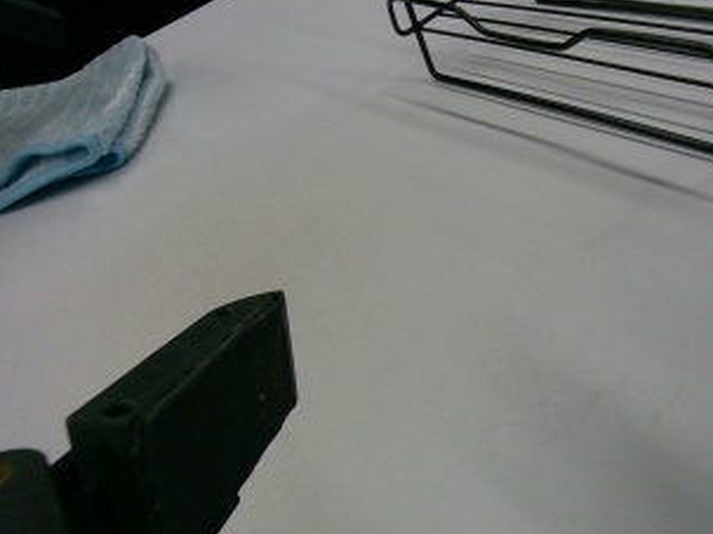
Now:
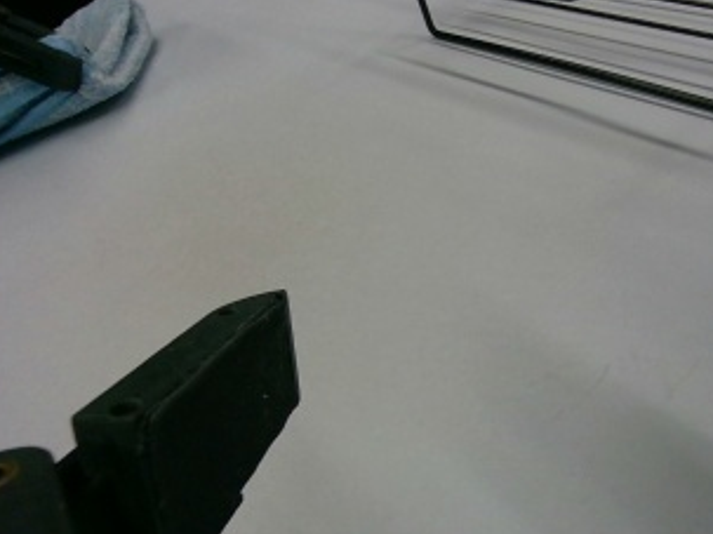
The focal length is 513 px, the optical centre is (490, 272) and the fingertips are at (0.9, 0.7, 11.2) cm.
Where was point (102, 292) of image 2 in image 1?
[119, 325]
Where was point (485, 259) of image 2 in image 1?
[483, 291]
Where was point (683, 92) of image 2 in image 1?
[669, 132]
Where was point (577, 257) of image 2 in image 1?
[571, 288]
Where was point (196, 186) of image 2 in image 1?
[209, 222]
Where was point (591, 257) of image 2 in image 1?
[584, 288]
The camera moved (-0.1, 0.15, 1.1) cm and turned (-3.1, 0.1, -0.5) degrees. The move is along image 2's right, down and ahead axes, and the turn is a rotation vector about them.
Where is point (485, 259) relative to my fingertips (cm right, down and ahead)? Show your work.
In image 1: (483, 291)
Lens distortion: small
Without the rotation = (483, 291) rotated by (3.1, -0.1, 0.5) degrees = (482, 263)
Disparity in y = 263 - 259 = 4 px, too small to triangulate
Estimated depth ≈ 18.8 cm
Right of the camera = (x - centre x) · depth / focal length = (485 - 490) · 18.8 / 513 = -0.2 cm
Down from the camera = (y - centre y) · depth / focal length = (259 - 272) · 18.8 / 513 = -0.5 cm
From the fingertips = (right, down, depth) - fingertips = (-0.2, -0.5, 18.8) - (0.9, 0.7, 11.2) = (-1.1, -1.2, 7.6) cm
Between the fingers? no
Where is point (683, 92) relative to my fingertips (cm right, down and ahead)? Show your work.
In image 1: (669, 132)
Lens distortion: small
Without the rotation = (669, 132) rotated by (3.1, -0.1, 0.5) degrees = (672, 103)
Disparity in x = 672 - 683 = -11 px
Pixels from centre = 672 - 490 = 182 px
Depth = (focal length · move right - pixels from centre · move ahead) / disparity = (513 · (-0.1) - 182 · 1.1) / (-11) = (-51.3 - 200.2) / (-11) = -251.5 / (-11) = 22.9 cm
Right of the camera = (x - centre x) · depth / focal length = (683 - 490) · 22.9 / 513 = 8.6 cm
Down from the camera = (y - centre y) · depth / focal length = (92 - 272) · 22.9 / 513 = -8.0 cm
From the fingertips = (right, down, depth) - fingertips = (8.6, -8.0, 22.9) - (0.9, 0.7, 11.2) = (7.7, -8.7, 11.7) cm
Between the fingers? no
